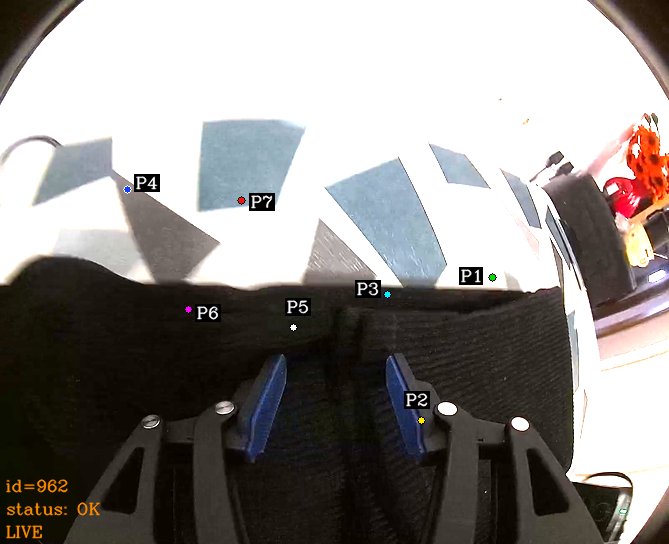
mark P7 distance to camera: 7 in.
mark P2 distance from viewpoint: 3 in.
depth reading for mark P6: 5 in.
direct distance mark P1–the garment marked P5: 9 in.
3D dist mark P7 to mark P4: 4 in.
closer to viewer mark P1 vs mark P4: Mark P4.
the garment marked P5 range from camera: 5 in.
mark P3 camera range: 6 in.
